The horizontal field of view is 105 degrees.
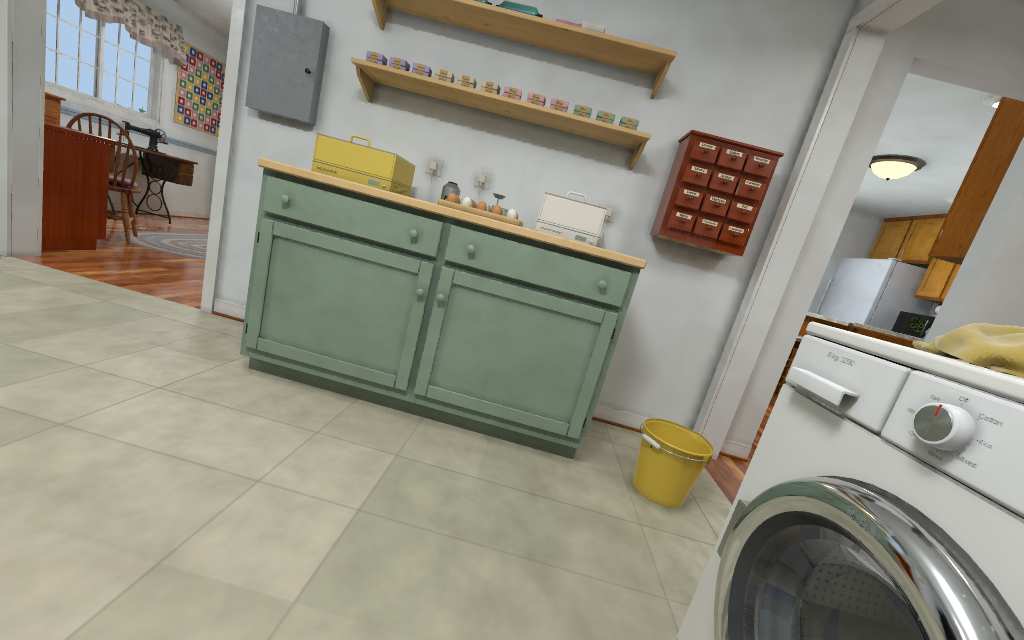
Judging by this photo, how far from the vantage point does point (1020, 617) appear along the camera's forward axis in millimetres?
360

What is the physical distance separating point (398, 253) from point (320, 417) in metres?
0.713

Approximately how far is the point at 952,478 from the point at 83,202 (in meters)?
4.269

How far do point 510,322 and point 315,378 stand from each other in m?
0.921

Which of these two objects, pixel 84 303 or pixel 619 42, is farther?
pixel 84 303

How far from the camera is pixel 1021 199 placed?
1893 millimetres

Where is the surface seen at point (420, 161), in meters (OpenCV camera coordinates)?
(-0.478, -0.827, 2.071)

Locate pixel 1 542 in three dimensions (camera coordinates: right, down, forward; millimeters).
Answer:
(-1045, 455, 812)

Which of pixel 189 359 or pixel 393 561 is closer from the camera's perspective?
pixel 393 561

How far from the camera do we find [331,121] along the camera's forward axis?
2068mm

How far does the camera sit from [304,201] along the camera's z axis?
5.104 feet

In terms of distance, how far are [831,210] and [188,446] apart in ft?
9.305

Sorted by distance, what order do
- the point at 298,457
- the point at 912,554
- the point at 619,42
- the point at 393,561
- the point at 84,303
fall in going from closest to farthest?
the point at 912,554 < the point at 393,561 < the point at 298,457 < the point at 619,42 < the point at 84,303

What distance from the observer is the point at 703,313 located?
2103mm

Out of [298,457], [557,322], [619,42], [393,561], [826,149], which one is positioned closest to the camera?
[393,561]

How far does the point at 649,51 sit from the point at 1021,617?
1974mm

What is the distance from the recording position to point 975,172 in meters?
2.220

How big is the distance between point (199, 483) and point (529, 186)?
1.768m

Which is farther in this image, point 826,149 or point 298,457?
point 826,149

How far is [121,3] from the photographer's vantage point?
12.832 ft

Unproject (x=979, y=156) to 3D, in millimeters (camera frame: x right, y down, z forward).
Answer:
(2618, -916, 2222)

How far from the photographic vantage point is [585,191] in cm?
203.6

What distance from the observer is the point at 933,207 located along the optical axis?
4.630 meters
